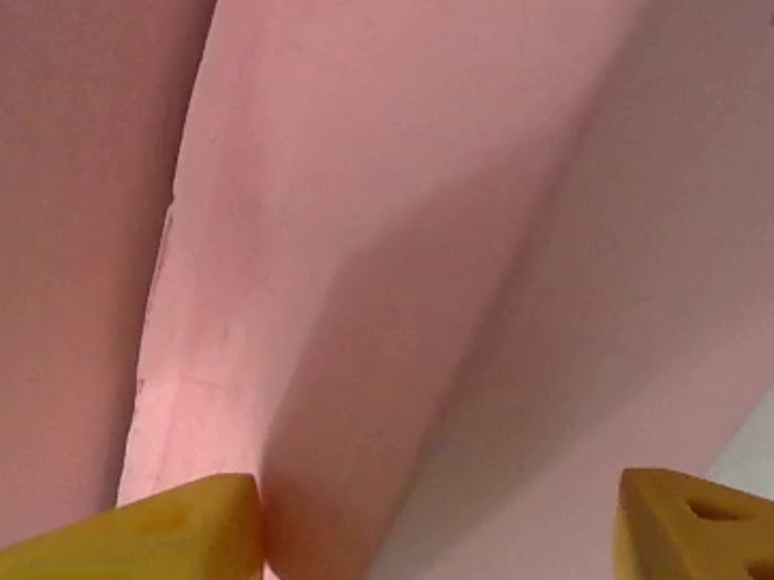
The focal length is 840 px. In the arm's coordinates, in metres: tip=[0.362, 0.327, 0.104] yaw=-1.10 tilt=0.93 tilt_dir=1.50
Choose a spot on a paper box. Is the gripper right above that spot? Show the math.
Paper box: at (574, 90)
Where the gripper would land: (437, 518)
Error right in the image ≈ 0.032 m
Error up in the image ≈ 0.043 m
Image right, in the arm's axes = (cos(yaw), sin(yaw)) = (cos(-1.10), sin(-1.10)) = (0.454, -0.891)
Image up, in the arm's axes = (-sin(yaw), cos(yaw)) = (0.891, 0.454)
Move = error right * image right + error up * image up = 0.032 * (0.454, -0.891) + 0.043 * (0.891, 0.454) = (0.053, -0.009) m
New position = tip + move = (0.362, 0.327) + (0.053, -0.009) = (0.415, 0.318) m
Length of the move = sqrt(0.053^2 + (-0.009)^2) = 0.054 m
Lined up (within 0.02 m)? 0.054 >= 0.02, so no
